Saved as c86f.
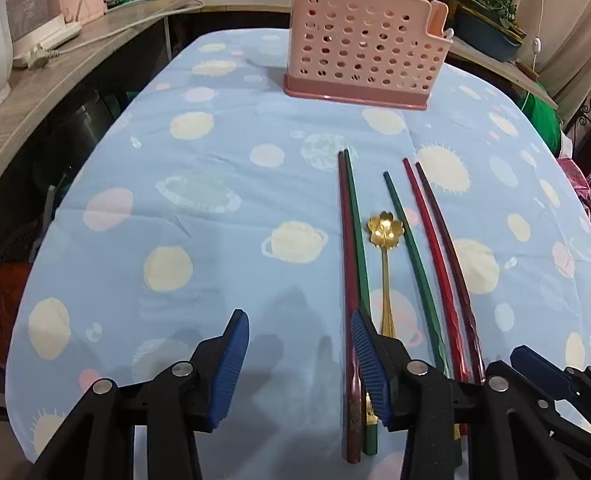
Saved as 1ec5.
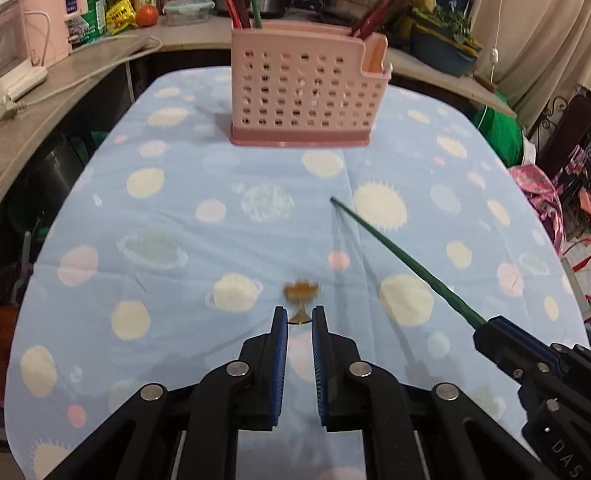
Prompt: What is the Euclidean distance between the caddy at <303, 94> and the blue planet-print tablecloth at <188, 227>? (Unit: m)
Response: 0.189 meters.

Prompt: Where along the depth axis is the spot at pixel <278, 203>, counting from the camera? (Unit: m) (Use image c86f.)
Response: 0.212 meters.

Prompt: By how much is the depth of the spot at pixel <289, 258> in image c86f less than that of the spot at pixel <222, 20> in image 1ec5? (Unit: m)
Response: 0.458 meters.

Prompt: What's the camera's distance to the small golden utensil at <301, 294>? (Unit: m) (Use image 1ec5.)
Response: 0.227 meters.

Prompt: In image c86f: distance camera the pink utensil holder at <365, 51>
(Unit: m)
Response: 0.245 meters.

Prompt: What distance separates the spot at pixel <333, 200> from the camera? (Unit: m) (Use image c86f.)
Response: 0.219 meters.

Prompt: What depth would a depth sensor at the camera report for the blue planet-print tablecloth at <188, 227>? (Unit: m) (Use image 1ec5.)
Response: 0.251 meters.

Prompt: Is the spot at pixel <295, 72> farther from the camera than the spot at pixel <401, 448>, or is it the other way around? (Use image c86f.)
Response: The spot at pixel <295, 72>.

